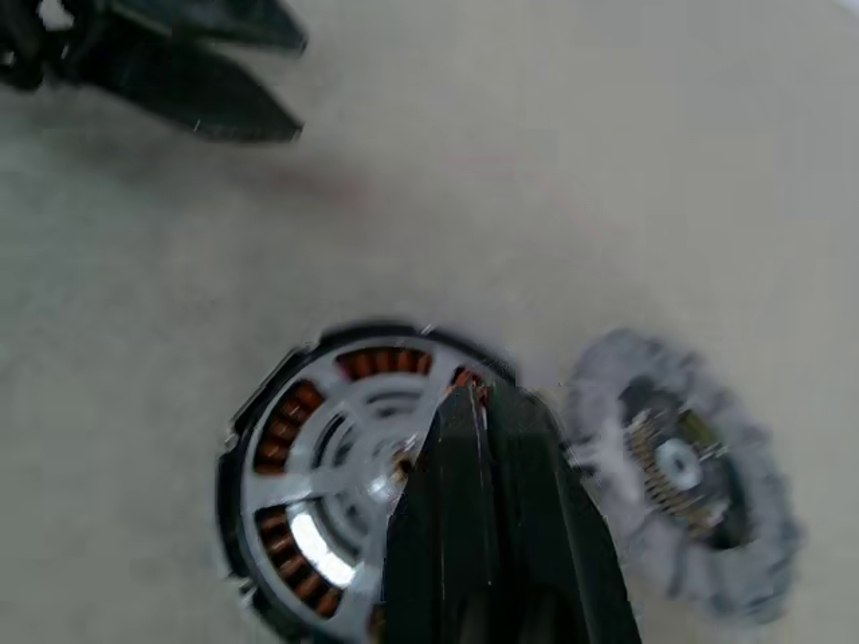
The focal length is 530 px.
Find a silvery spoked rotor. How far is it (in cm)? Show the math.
Pixel: (352, 463)
Edge pixels: (253, 612), (416, 326)
Span in pixels = sqrt((416 - 253)^2 + (612 - 326)^2) = 329 px
True span: about 8.0 cm
Distance from the camera = focal length * true span / span in pixels = 530 * 8.0 / 329 = 12.9 cm
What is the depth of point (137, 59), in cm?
16.9
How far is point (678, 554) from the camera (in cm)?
13.8
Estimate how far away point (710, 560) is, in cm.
14.0
